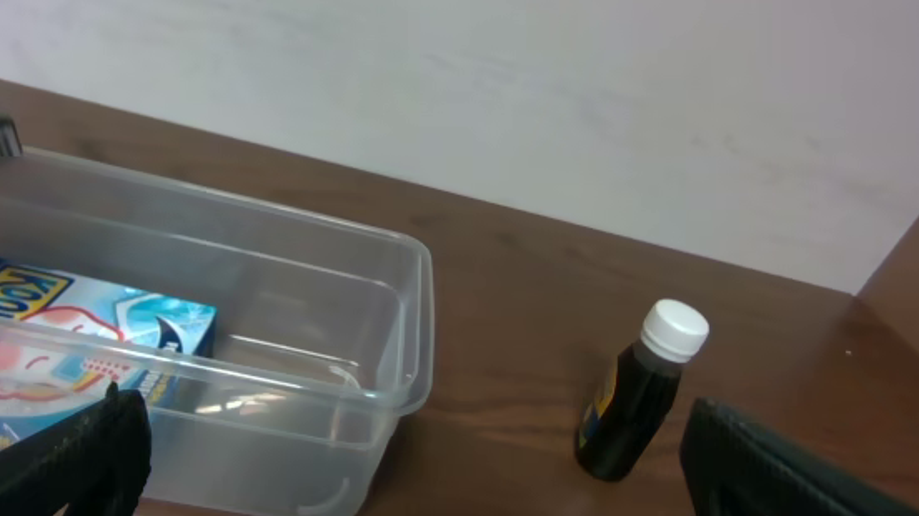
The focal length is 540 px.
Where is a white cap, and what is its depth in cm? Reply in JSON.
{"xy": [676, 325], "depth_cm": 27.8}
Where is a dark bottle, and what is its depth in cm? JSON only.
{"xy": [628, 408], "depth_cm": 29.6}
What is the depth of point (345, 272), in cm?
31.4
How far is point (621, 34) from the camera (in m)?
0.530
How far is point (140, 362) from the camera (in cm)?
19.1
